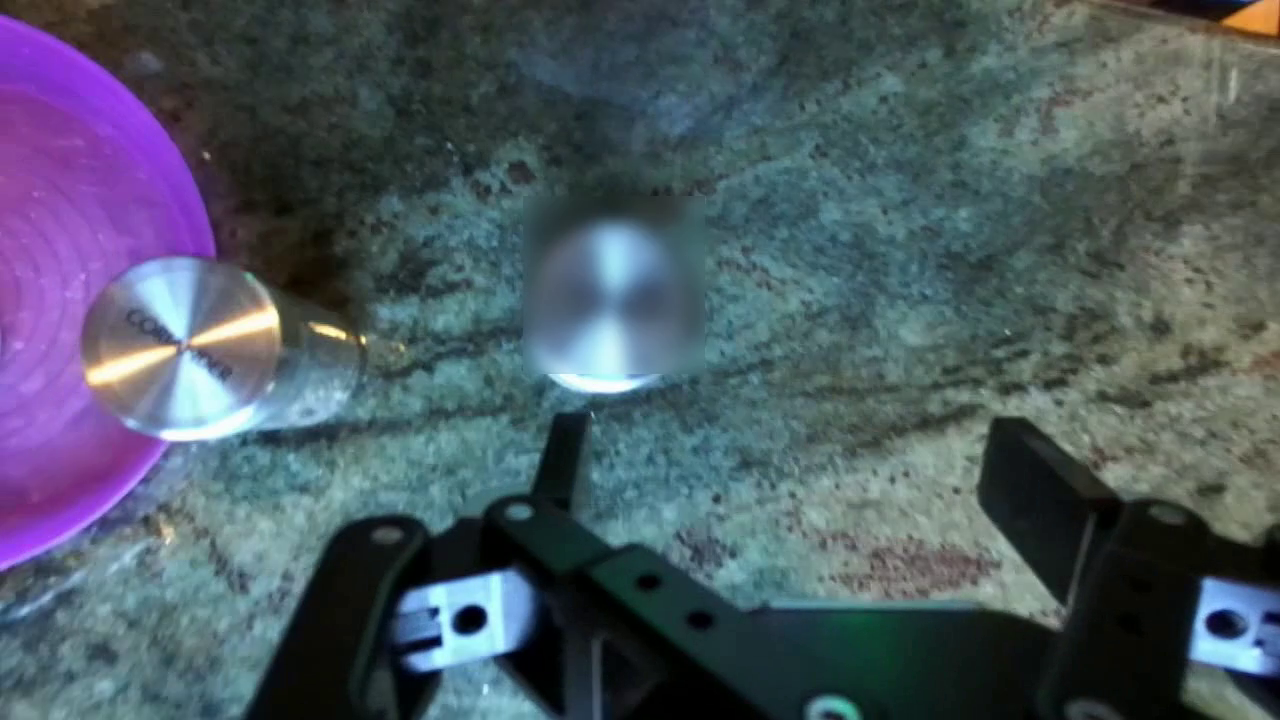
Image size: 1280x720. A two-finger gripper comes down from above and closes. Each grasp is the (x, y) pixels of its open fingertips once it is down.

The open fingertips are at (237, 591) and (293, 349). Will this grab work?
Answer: No

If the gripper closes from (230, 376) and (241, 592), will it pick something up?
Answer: No

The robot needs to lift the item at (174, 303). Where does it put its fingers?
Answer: [[211, 476], [256, 236]]

